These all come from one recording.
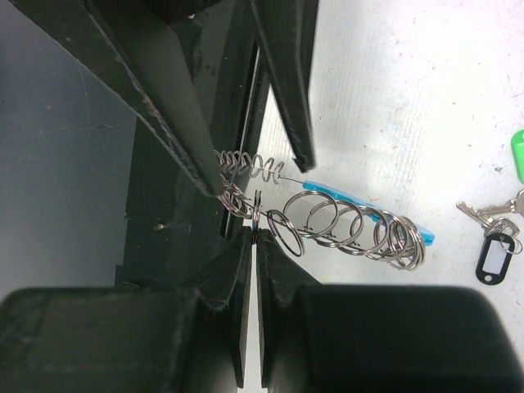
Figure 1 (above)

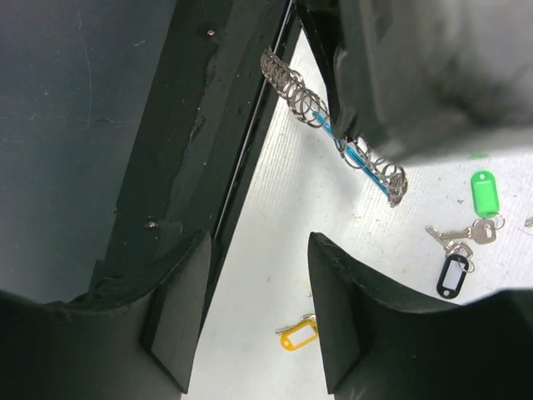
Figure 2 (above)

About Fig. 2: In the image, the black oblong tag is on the right.
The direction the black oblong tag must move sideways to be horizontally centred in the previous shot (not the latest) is left.
